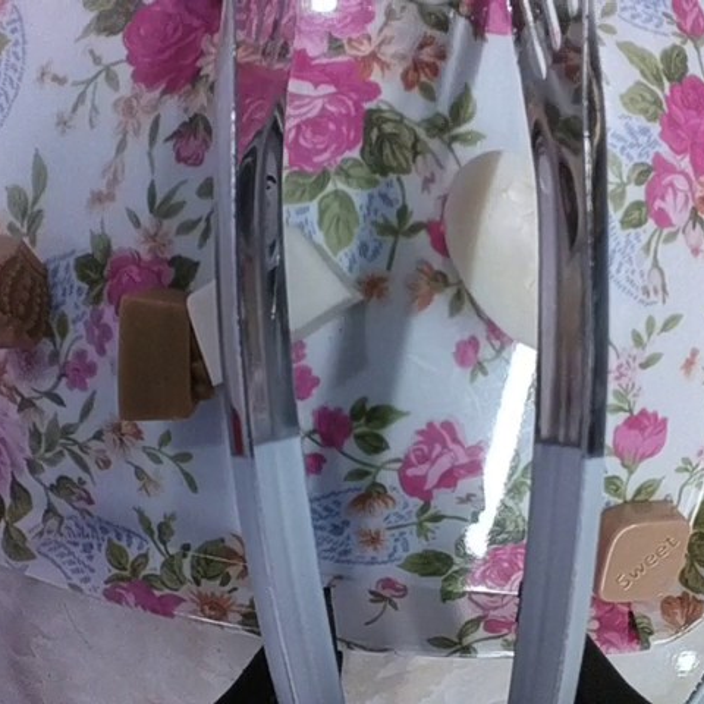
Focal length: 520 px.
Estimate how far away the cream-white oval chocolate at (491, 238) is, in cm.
9.7
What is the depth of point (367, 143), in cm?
9.9
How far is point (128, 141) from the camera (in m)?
0.09
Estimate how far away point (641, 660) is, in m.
0.14
